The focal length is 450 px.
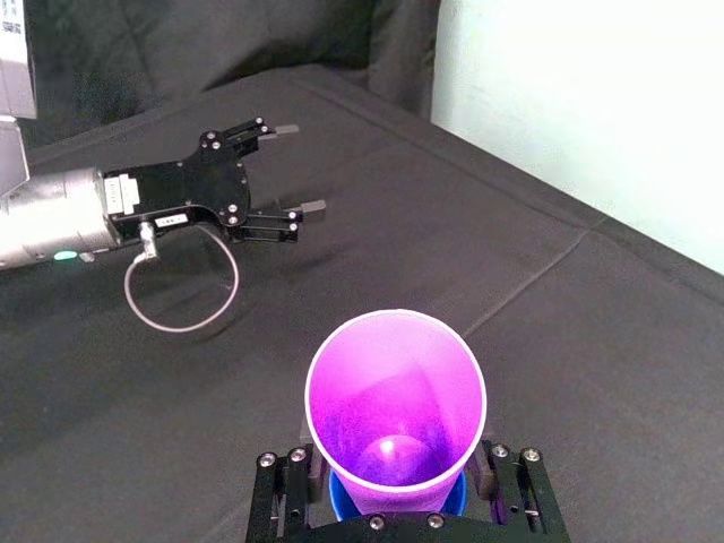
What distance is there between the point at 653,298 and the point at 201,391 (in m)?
0.393

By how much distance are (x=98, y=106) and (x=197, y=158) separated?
455 millimetres

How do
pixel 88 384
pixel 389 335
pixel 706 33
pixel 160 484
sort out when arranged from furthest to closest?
1. pixel 706 33
2. pixel 88 384
3. pixel 160 484
4. pixel 389 335

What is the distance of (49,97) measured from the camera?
617 mm

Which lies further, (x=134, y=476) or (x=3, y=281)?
(x=3, y=281)

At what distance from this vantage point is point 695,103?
59.1 centimetres

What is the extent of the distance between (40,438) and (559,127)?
0.818m

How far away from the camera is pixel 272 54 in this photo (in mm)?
730

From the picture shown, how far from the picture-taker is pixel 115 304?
41.4 centimetres

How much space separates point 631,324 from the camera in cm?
37.5

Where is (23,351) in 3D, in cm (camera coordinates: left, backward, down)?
(29.8, -38.3, 6.3)

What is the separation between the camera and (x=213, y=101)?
69.5 centimetres

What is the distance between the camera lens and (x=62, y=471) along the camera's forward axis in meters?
0.312

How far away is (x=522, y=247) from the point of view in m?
0.443

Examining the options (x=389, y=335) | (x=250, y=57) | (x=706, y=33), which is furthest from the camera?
(x=250, y=57)

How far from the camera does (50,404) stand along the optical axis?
0.347 meters

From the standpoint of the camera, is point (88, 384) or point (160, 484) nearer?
point (160, 484)

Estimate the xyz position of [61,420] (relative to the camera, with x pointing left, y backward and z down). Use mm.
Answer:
(233, -338, 109)

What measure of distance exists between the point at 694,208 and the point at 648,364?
438 mm

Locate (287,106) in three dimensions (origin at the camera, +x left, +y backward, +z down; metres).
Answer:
(0.118, -0.671, -0.260)

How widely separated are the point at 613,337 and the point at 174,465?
354mm

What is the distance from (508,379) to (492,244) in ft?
0.502

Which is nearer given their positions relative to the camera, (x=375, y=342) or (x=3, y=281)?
(x=375, y=342)
